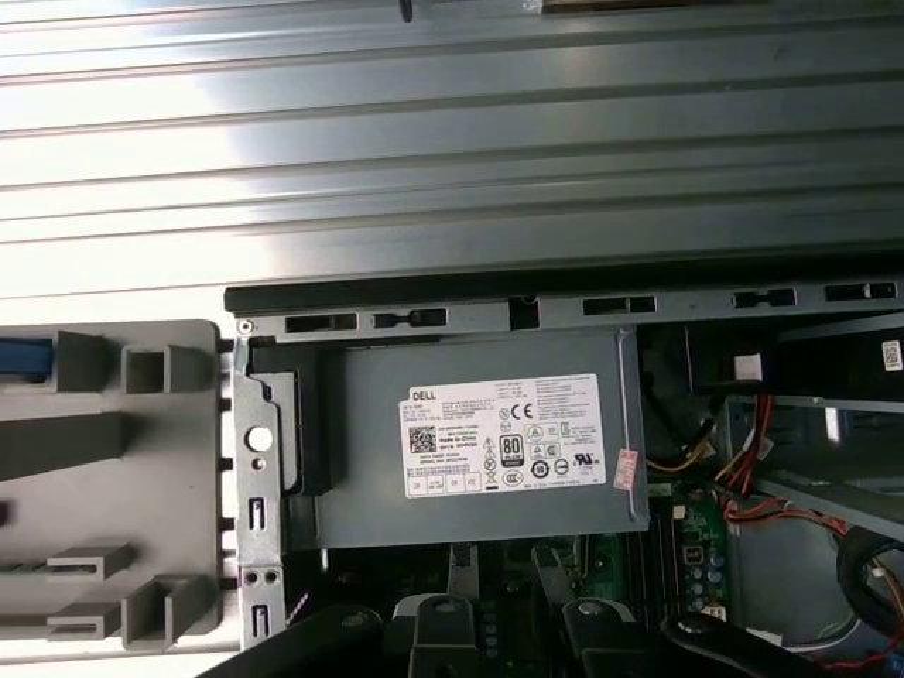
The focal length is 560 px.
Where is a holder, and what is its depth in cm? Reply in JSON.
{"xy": [113, 480], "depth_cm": 36.7}
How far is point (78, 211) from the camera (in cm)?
38.4
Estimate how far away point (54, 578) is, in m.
0.343
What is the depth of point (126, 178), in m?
0.384
